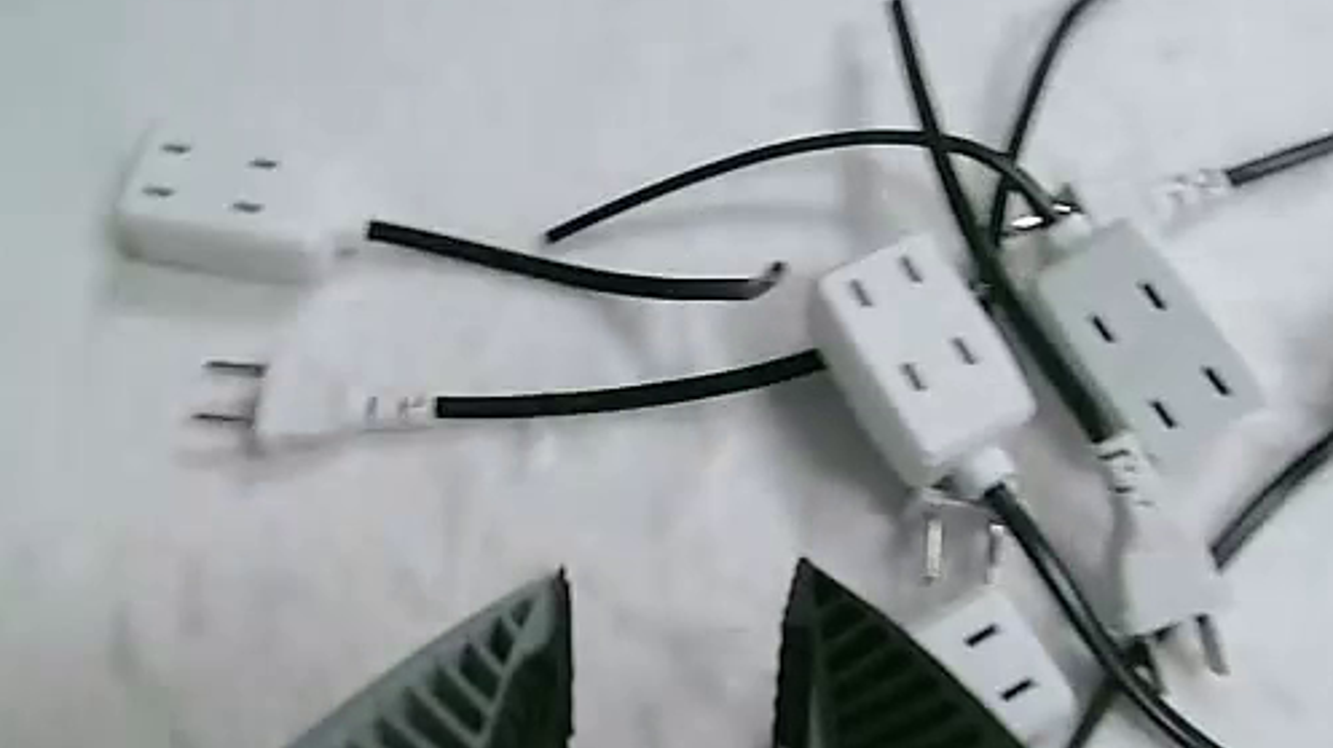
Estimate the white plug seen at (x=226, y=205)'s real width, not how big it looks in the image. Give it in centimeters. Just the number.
3.2
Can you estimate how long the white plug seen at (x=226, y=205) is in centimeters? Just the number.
5.0
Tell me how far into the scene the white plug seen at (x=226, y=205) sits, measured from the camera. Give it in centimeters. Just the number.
28.3
